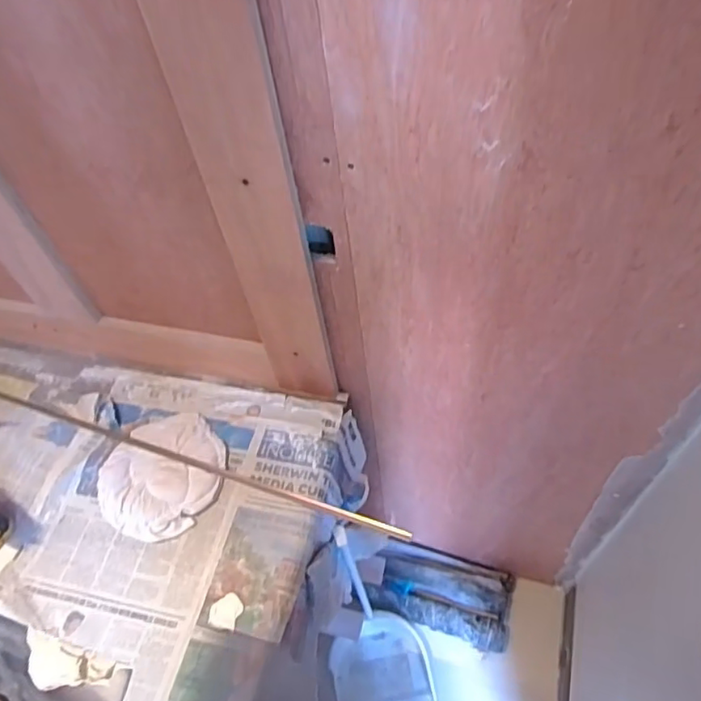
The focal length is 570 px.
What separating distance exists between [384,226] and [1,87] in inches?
17.93

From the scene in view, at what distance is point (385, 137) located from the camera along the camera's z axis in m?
0.558

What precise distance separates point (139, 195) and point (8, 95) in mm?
168

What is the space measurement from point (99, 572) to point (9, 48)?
2.213 feet

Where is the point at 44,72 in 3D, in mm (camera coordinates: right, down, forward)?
(-321, -293, 626)

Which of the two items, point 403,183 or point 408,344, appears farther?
point 408,344

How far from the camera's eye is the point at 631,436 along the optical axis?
84.7 cm

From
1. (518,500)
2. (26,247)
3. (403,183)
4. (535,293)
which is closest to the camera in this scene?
(403,183)

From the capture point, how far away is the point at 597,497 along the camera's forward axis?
102.6 cm

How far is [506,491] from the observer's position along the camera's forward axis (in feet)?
3.716

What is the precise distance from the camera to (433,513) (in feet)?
4.335

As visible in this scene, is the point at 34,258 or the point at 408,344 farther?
the point at 34,258

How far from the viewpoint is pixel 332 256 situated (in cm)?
72.7

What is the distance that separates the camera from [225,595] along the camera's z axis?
0.797m

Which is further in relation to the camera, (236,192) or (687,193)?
(236,192)

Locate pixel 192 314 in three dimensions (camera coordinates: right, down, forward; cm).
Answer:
(-24.8, -5.5, 92.3)

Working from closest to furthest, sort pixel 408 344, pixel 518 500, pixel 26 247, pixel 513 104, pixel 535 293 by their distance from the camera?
pixel 513 104, pixel 535 293, pixel 408 344, pixel 26 247, pixel 518 500

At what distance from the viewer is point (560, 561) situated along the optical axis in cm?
131.0

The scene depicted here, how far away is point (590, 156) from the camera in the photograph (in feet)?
1.686

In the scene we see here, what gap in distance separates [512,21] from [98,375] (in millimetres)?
888

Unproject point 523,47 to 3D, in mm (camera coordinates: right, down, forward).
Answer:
(139, -241, 457)

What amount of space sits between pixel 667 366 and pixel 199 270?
63.7 centimetres

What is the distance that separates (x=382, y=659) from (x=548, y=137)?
1317 mm
